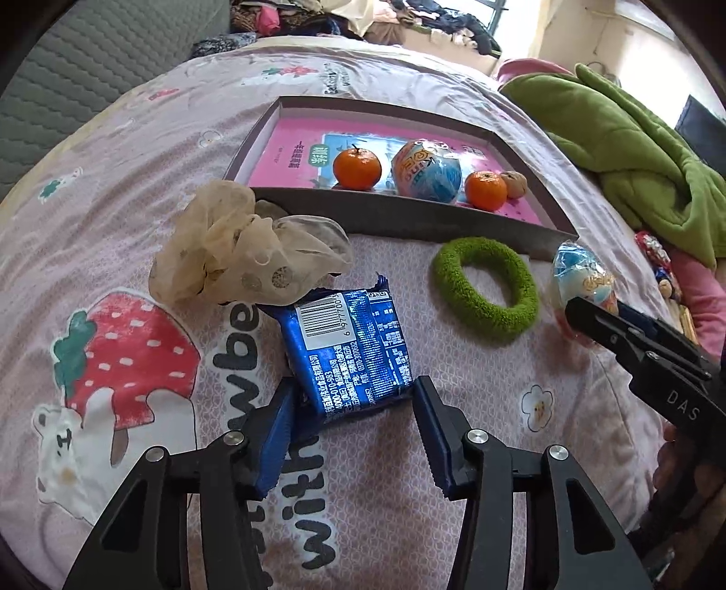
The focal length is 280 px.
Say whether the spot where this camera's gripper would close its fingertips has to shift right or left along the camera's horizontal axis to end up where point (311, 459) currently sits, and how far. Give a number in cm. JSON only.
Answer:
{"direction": "left", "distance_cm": 2.1}

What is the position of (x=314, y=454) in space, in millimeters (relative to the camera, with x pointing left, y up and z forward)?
(20, -65, 114)

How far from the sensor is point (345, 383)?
107 mm

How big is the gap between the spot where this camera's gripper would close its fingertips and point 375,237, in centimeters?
9.9

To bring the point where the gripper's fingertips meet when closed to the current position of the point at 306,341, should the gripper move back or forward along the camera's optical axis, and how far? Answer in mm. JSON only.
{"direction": "back", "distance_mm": 21}

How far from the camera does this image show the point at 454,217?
0.18m

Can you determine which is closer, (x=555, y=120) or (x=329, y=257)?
(x=329, y=257)

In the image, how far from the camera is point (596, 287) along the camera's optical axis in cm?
12.3

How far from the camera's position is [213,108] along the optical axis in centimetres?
27.6

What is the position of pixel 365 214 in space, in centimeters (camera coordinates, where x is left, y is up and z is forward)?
(-0.4, 6.2, 17.3)

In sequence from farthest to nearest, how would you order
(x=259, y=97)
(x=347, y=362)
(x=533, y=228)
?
(x=259, y=97), (x=533, y=228), (x=347, y=362)

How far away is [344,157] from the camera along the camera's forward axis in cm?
19.0

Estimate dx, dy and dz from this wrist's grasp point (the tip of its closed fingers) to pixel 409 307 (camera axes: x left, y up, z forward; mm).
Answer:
(-29, 37, 26)

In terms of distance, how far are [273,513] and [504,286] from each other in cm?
19.1

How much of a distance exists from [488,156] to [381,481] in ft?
1.26

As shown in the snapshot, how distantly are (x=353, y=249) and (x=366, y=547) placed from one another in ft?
0.54

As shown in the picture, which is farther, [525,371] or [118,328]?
[525,371]

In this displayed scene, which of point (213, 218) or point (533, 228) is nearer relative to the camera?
point (213, 218)

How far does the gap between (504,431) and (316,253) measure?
0.14 meters

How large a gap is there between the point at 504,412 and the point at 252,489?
0.429 ft

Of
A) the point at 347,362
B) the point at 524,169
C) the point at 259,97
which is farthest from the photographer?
the point at 259,97

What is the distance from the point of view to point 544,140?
1.366 ft

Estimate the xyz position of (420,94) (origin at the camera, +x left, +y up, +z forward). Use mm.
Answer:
(-120, 423, 416)

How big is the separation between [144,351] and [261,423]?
8.8 centimetres

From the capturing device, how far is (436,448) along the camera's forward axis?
78mm

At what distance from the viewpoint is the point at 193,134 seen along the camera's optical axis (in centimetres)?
23.0

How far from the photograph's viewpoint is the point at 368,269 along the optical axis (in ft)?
0.55
